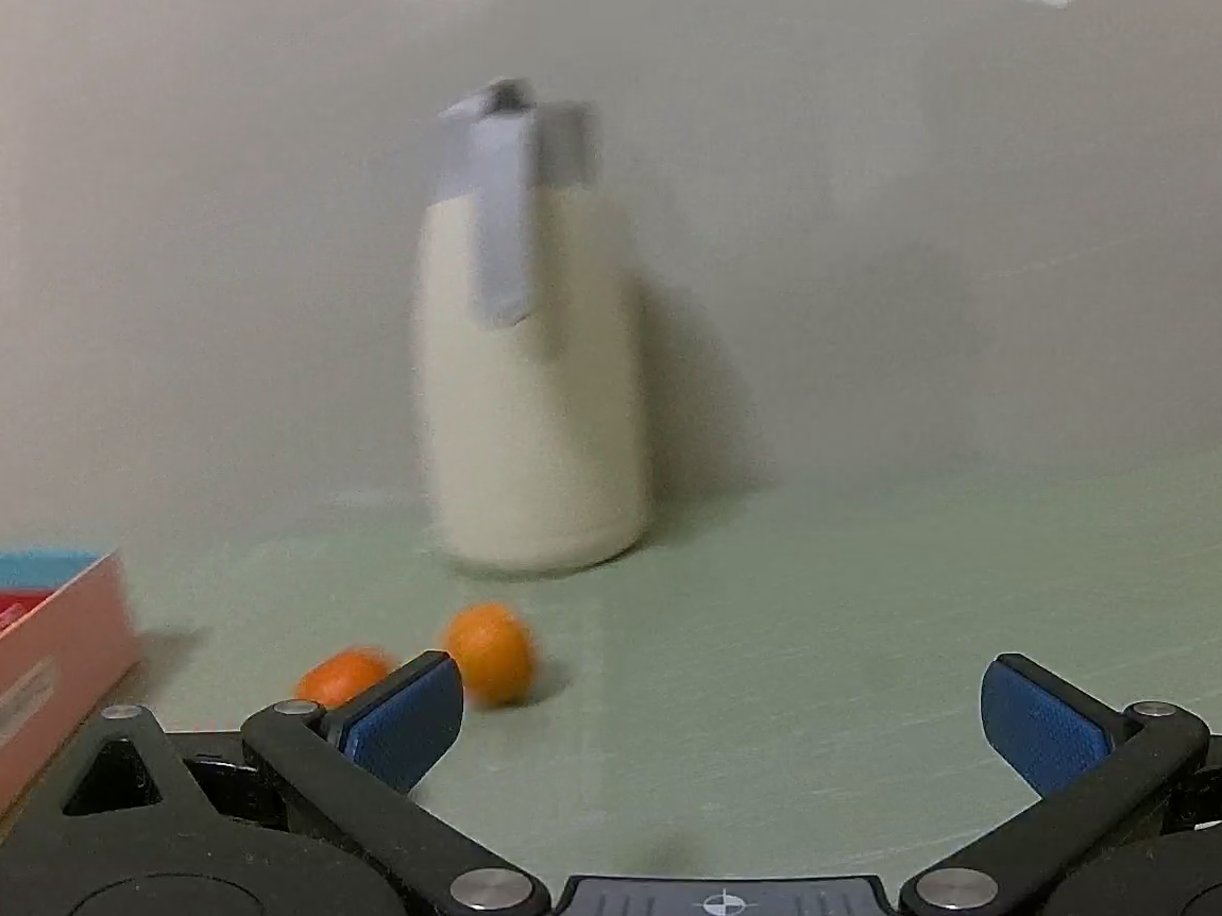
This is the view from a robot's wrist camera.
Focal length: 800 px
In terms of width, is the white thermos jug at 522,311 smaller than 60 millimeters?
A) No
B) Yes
A)
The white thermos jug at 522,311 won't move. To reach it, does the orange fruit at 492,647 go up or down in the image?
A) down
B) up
B)
